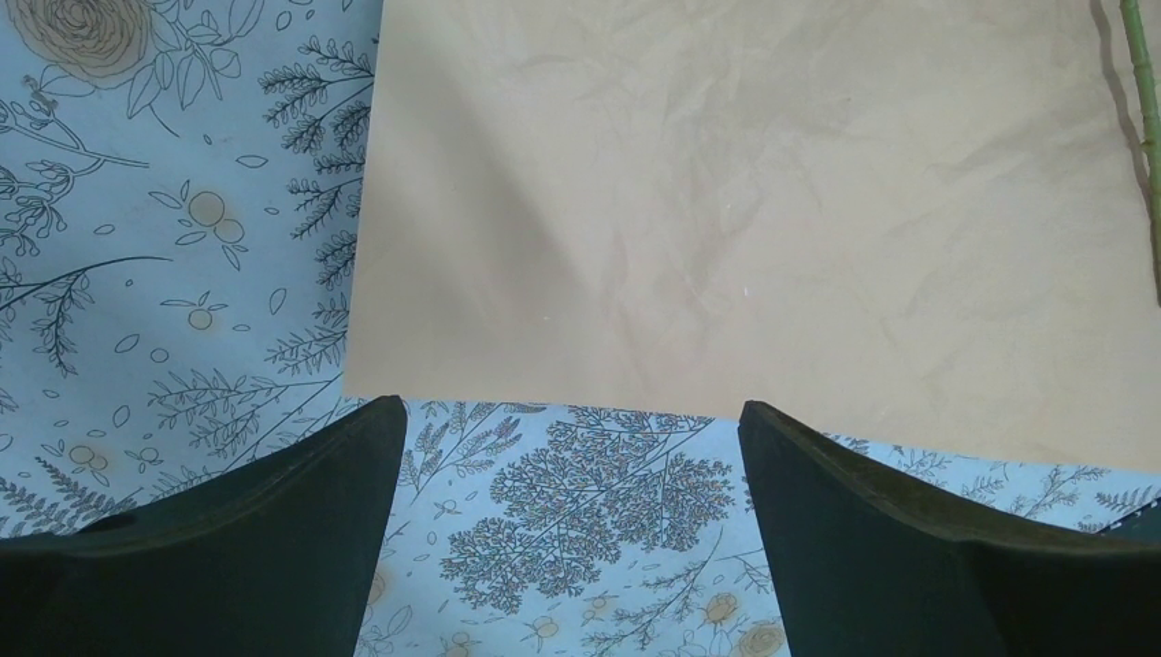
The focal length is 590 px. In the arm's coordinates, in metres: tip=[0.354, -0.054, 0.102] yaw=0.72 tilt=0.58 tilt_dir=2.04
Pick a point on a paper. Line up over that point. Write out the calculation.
Paper: at (719, 204)
Spot straight below the gripper: (540, 308)
Gap right in the picture ≈ 0.070 m
Gap up in the picture ≈ 0.041 m
Picture right, in the arm's axes = (cos(yaw), sin(yaw)) = (cos(0.72), sin(0.72)) = (0.752, 0.659)
Picture up, in the arm's axes = (-sin(yaw), cos(yaw)) = (-0.659, 0.752)
Move = gap right × picture right + gap up × picture up = 0.070 × (0.752, 0.659) + 0.041 × (-0.659, 0.752) = (0.026, 0.077) m
Goal = tip + move = (0.354, -0.054) + (0.026, 0.077) = (0.380, 0.023) m
Length of the move = √(0.026² + 0.077²) = 0.081 m
Lined up before the move (within 0.02 m)? 0.081 ≥ 0.02, so no
